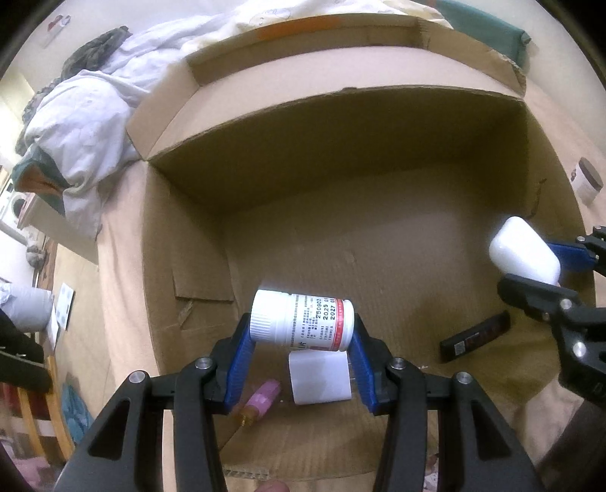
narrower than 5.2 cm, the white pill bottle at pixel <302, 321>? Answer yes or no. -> yes
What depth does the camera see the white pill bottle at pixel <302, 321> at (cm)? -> 9.9 cm or so.
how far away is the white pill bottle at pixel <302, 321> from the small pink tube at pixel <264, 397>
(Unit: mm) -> It's about 84 mm.
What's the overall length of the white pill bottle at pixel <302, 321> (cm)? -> I'd say 4.6 cm.
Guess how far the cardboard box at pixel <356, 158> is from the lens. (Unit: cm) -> Close to 16.1 cm.
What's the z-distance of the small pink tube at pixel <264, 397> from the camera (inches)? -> I'd estimate 5.5 in.
